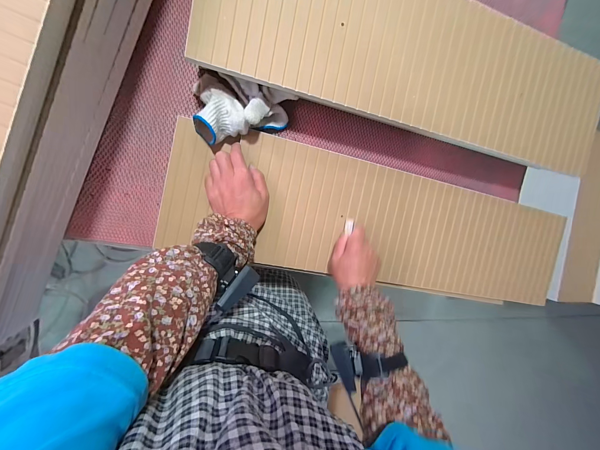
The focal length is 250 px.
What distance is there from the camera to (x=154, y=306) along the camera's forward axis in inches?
9.64

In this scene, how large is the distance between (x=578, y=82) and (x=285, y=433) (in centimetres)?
72.3

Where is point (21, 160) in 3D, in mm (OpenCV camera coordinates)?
(-291, -68, 264)

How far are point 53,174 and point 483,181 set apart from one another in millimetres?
732

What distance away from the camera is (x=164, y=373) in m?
0.241

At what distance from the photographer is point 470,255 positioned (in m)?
0.541

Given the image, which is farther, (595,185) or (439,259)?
(595,185)

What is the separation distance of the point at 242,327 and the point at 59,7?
40.8 cm

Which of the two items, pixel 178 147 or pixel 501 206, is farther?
pixel 501 206

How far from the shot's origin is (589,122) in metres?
0.471

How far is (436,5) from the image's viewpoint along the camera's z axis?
40.2cm

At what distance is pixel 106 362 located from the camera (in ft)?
0.626

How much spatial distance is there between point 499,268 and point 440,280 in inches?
5.79

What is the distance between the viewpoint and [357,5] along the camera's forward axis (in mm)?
380

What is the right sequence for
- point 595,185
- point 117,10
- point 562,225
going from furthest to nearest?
point 595,185 → point 562,225 → point 117,10

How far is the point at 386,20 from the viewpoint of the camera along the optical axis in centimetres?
38.9

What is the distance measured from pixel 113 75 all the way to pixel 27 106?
15.6 cm

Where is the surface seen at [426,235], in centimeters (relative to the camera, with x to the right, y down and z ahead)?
(25.8, 2.2, 51.6)

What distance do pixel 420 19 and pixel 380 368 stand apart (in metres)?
0.537

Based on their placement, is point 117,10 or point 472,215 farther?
point 472,215

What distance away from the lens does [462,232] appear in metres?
0.533

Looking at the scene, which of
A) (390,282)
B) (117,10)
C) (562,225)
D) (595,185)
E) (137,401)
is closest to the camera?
(137,401)

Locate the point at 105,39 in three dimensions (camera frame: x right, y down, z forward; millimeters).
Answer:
(-248, -237, 323)
